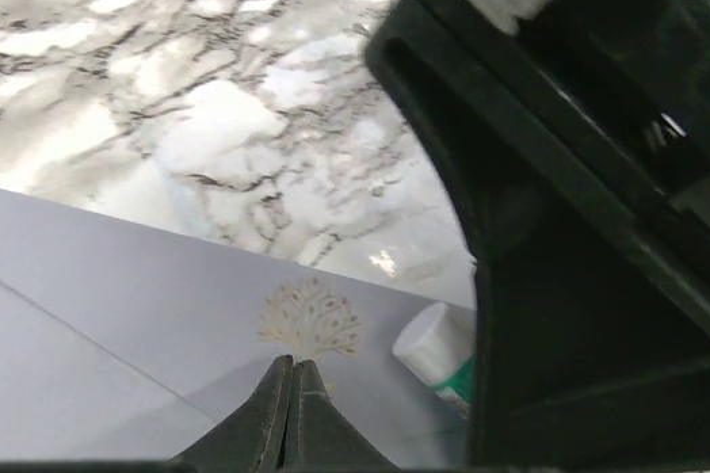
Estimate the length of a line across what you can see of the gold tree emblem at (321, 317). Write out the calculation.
Real size ≈ 3.0 cm
Opposite edges: (260, 323), (355, 315)
Apparent size = √((355 - 260)² + (323 - 315)²) = 95 px
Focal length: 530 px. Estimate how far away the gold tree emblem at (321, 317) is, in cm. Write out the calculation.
Depth = focal length · real size / apparent size = 530 · 3.0 / 95 = 16.7 cm
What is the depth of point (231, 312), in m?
0.156
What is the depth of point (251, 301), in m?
0.158
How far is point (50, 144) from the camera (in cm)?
15.8
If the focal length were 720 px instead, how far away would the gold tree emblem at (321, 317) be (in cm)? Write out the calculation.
Depth = focal length · real size / apparent size = 720 · 3.0 / 95 = 22.7 cm
